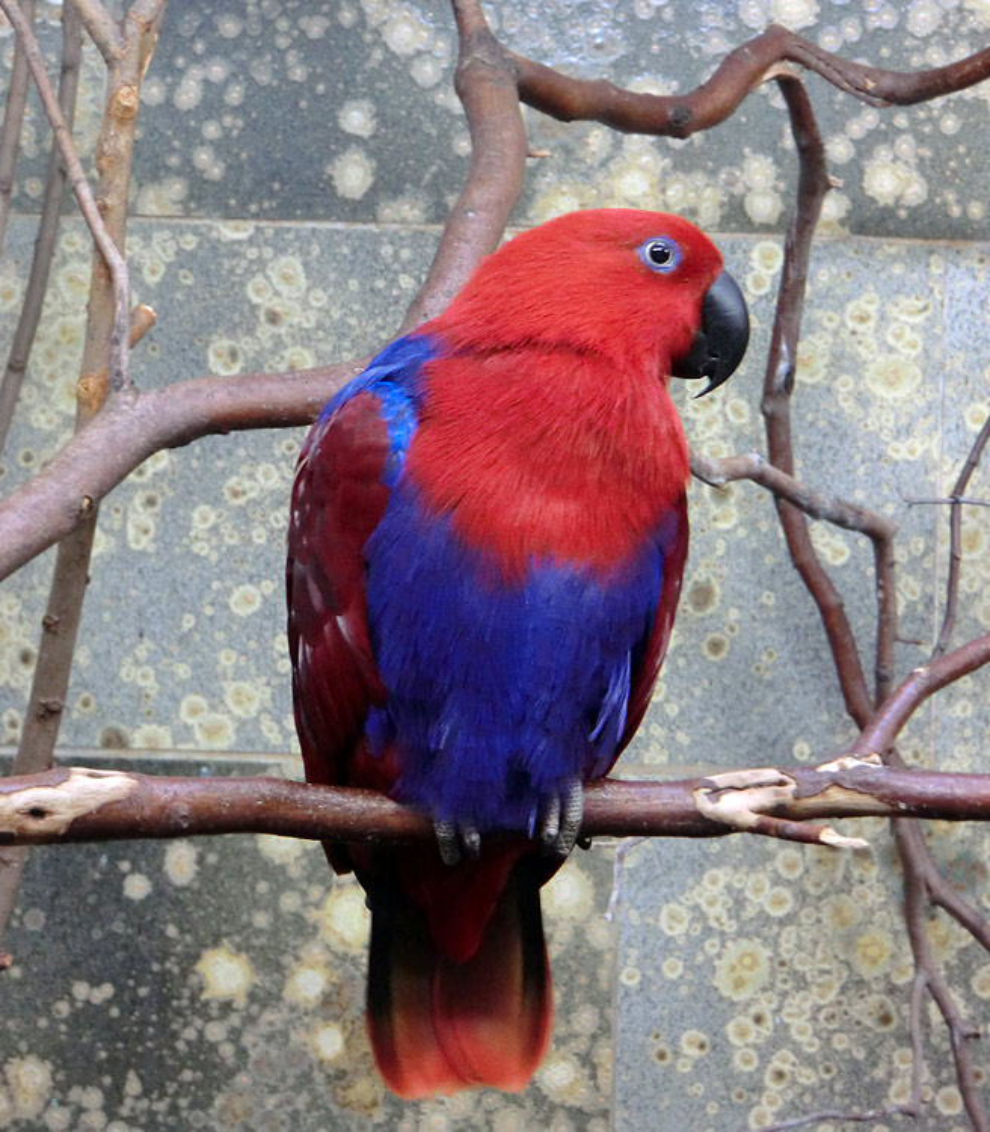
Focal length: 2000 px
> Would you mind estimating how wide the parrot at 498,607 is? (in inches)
5.3
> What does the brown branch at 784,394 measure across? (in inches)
0.6
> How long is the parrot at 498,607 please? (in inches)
12.3
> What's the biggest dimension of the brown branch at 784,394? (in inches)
12.5
